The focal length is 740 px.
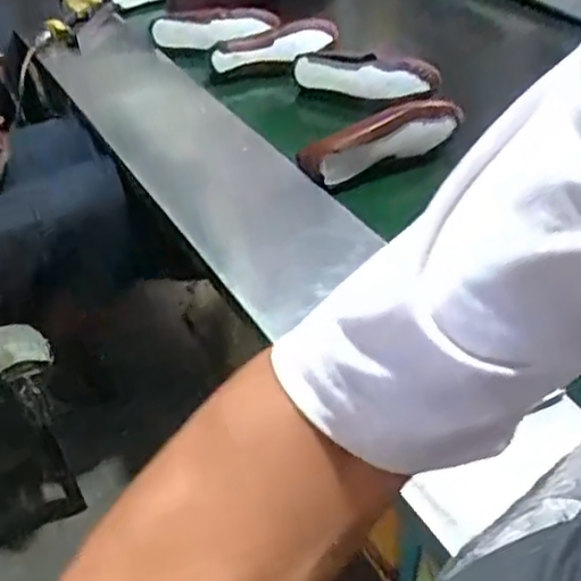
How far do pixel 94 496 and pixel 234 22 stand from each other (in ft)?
3.389

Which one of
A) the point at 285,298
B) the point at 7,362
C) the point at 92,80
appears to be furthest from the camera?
the point at 92,80

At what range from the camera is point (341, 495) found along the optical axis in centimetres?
30.0

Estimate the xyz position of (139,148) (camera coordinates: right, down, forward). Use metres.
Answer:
(-0.264, -0.248, 1.275)

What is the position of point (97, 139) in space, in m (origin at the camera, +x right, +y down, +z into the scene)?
(-0.339, -0.265, 1.276)

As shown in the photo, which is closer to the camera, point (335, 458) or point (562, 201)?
point (562, 201)

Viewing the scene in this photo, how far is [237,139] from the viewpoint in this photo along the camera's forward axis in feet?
4.195

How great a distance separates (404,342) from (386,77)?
1.168 m

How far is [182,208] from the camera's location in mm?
1115

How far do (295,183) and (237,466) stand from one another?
91.6 centimetres

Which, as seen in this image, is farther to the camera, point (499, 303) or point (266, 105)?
point (266, 105)

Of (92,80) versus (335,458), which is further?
(92,80)

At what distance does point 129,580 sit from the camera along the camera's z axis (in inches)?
10.38

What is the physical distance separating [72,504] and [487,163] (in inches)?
55.34

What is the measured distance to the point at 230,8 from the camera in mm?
1575

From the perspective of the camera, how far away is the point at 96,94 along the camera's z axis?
1627mm

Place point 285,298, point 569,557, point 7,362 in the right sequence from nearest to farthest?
point 569,557, point 285,298, point 7,362

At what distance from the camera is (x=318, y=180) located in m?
1.143

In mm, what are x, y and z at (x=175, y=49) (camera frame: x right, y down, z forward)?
(-237, -498, 1505)

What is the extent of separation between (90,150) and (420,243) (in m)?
1.077

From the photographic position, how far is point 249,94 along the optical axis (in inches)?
56.98

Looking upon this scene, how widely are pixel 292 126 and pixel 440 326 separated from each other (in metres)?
1.210

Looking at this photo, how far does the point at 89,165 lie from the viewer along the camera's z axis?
1.244 metres
